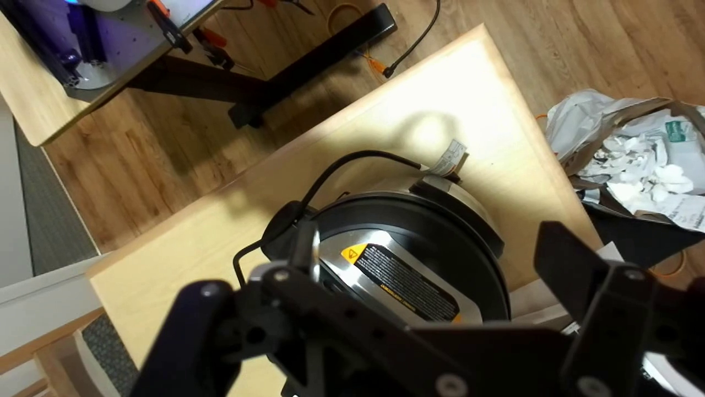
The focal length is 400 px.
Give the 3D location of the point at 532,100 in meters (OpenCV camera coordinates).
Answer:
(0.556, -0.312, 1.265)

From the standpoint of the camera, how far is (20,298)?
1326mm

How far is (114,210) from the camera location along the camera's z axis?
1811 mm

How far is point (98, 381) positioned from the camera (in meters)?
1.338

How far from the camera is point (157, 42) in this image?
2.181ft

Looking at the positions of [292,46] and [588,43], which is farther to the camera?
[292,46]

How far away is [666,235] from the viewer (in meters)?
0.882

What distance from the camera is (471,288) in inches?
15.16

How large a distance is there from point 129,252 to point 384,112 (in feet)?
1.913

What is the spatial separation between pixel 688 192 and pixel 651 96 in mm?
499

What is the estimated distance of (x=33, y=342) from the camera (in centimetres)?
124.0

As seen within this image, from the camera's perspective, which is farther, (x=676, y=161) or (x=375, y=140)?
(x=676, y=161)

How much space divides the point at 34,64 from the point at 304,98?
85.3 cm

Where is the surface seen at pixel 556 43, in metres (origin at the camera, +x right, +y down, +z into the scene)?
(0.609, -0.473, 1.222)

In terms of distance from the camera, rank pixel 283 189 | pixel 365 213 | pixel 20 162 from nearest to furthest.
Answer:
pixel 365 213 → pixel 283 189 → pixel 20 162

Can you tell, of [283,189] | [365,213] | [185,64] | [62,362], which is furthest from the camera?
[62,362]

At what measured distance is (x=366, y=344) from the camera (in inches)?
3.27

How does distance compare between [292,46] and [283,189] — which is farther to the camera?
[292,46]

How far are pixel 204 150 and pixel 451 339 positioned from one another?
1683mm

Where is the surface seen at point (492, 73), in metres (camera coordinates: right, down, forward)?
(0.203, -0.186, 0.596)

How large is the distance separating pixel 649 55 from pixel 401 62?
28.34 inches

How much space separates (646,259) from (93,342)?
61.51 inches

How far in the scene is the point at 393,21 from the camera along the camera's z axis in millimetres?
1277
